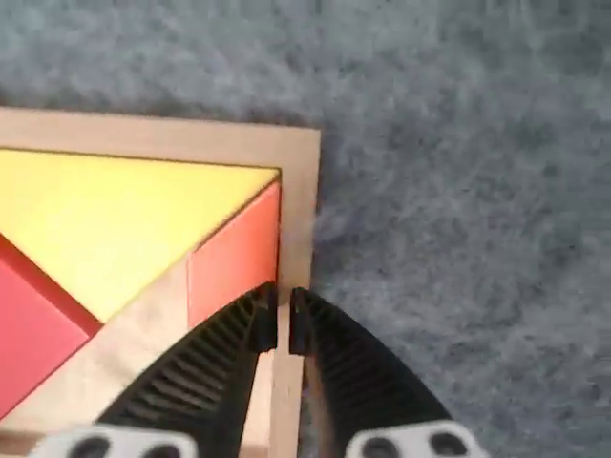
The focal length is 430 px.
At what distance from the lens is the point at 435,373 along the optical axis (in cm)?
14.2

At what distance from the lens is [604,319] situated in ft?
0.44

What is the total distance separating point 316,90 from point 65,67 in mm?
70

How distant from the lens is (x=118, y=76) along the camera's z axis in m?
0.12

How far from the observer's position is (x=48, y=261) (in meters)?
0.13

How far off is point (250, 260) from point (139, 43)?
66mm

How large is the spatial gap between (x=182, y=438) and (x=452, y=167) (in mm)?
92

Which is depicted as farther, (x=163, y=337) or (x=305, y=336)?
(x=163, y=337)

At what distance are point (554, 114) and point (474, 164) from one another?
23 millimetres

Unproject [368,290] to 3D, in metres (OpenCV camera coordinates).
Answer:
(0.021, 0.021, 0.136)

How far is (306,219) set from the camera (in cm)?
11.7

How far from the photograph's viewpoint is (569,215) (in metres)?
0.12

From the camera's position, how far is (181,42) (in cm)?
11.5

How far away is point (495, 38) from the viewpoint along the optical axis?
4.24 inches

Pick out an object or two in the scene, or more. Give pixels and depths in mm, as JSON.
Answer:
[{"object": "tray", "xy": [142, 128], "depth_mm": 111}]

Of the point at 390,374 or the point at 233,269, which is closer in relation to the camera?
the point at 390,374

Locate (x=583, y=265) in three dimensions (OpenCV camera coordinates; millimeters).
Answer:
(83, 12, 128)
